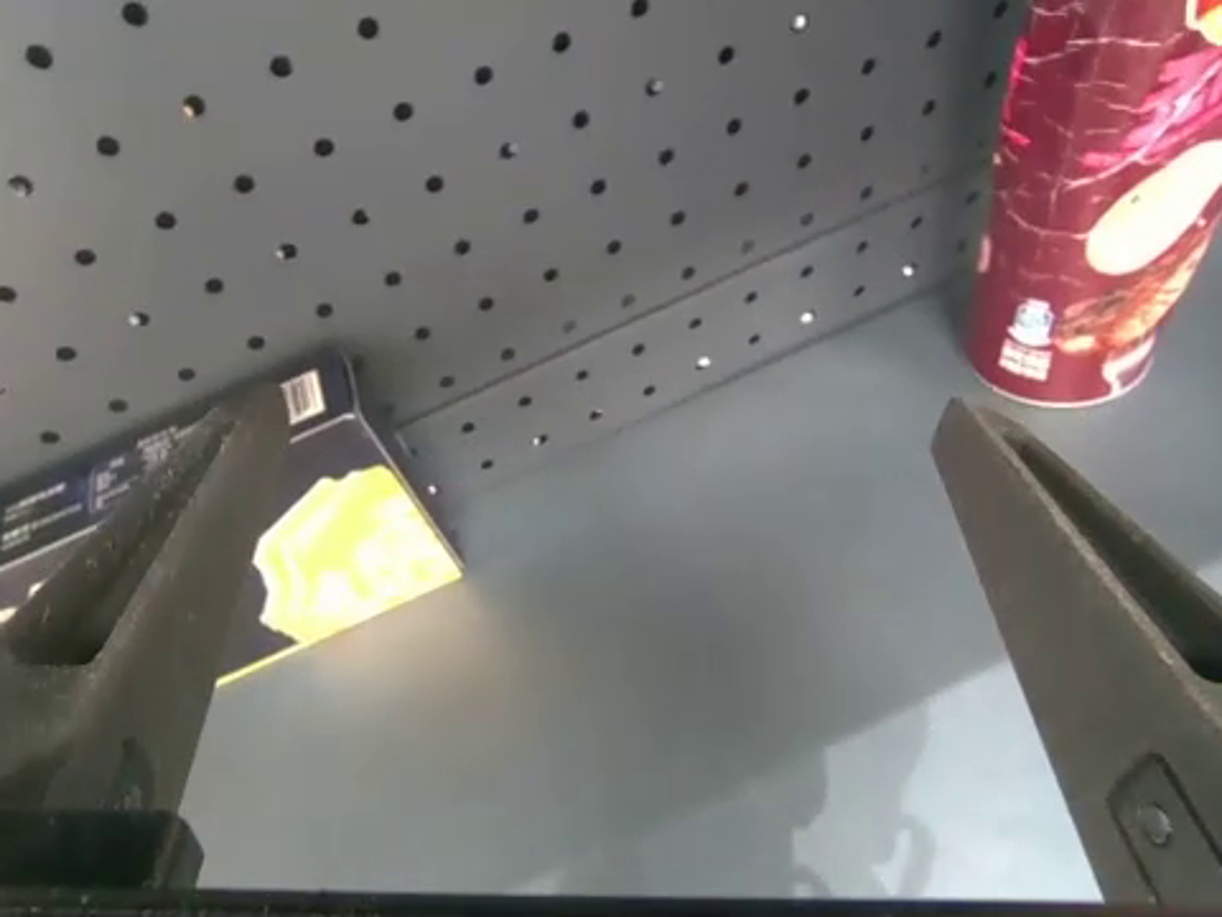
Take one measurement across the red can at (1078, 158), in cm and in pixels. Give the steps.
True span ≈ 7.7 cm
Edge pixels: (1003, 124), (1215, 222)
Span in the image = √((1215 − 1003)² + (222 − 124)²) = 234 px
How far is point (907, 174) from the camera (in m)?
0.326
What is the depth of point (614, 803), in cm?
27.4
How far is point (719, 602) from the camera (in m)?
0.310
